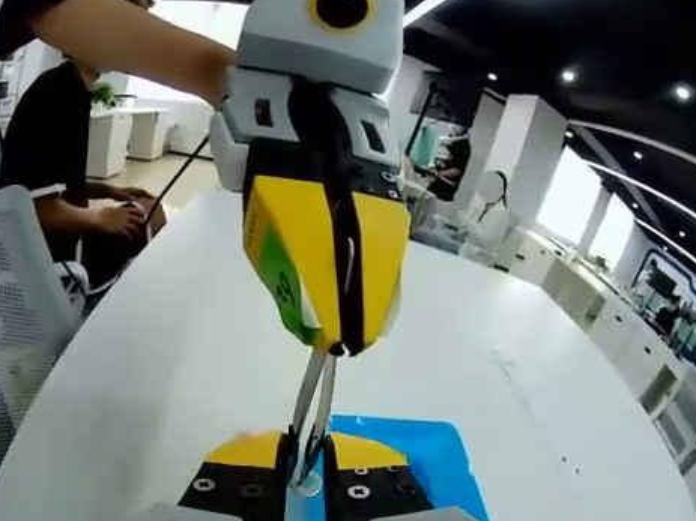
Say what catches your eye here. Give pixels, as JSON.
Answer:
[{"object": "tweezers", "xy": [313, 383]}]

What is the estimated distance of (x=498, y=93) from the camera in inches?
152.07

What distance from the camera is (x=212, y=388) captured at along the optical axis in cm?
25.0

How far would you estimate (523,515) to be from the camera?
20.9cm

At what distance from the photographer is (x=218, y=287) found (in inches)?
15.38

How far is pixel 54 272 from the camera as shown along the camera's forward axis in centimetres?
21.1

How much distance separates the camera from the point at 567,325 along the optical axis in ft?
2.688

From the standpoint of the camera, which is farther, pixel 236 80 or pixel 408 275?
pixel 408 275

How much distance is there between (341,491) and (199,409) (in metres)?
0.209

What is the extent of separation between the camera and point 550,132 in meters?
3.374

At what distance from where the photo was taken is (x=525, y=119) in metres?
3.383

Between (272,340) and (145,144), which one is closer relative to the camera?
(272,340)

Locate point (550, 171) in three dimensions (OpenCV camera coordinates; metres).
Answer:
(2.838, -1.280, 3.642)

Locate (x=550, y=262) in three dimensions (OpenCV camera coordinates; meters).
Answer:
(1.952, -0.034, 2.597)

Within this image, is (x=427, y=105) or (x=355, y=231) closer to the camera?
(x=355, y=231)

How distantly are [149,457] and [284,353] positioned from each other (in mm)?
185

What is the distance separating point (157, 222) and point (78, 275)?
0.394 metres

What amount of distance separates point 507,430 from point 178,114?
475.3cm
